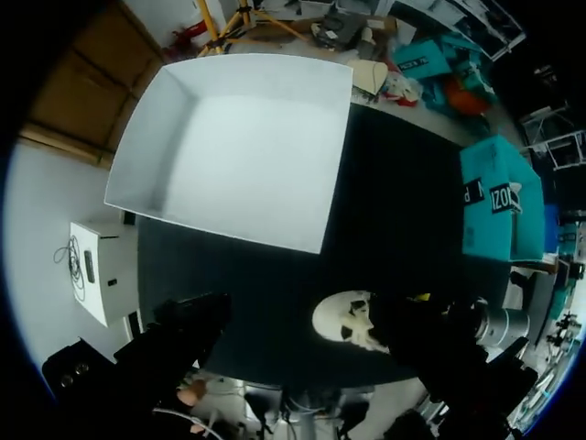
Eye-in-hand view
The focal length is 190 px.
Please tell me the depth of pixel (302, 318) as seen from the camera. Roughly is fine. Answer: roughly 35 centimeters
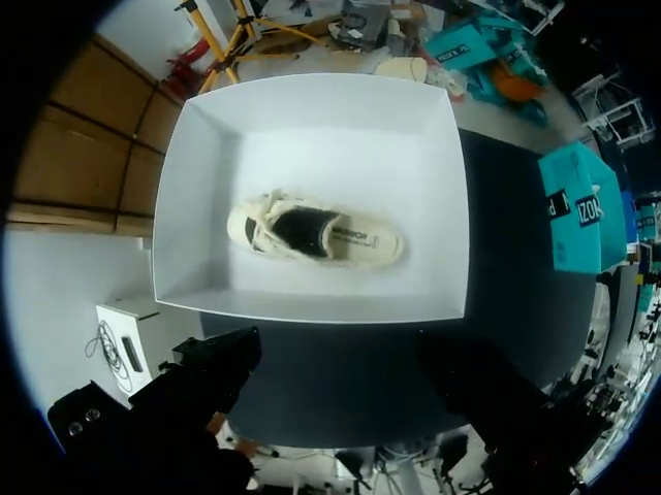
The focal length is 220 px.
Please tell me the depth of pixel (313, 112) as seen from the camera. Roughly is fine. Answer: roughly 30 centimeters
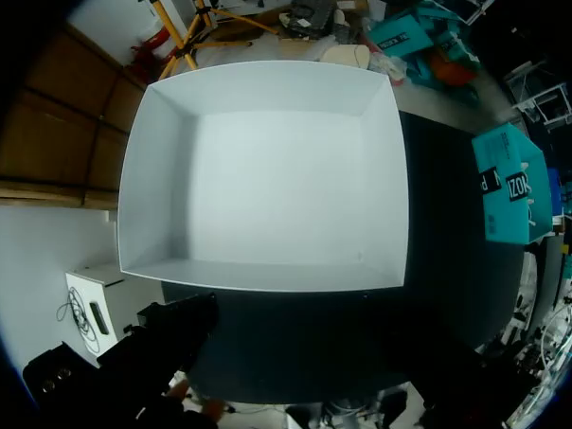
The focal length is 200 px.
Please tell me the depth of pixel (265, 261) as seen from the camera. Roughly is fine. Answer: roughly 34 centimeters
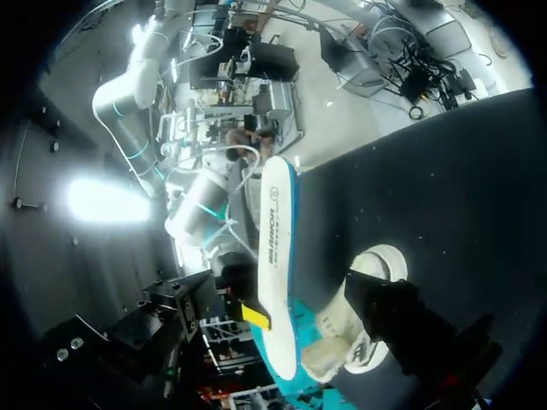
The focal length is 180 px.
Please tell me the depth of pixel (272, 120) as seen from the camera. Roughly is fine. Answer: roughly 217 centimeters
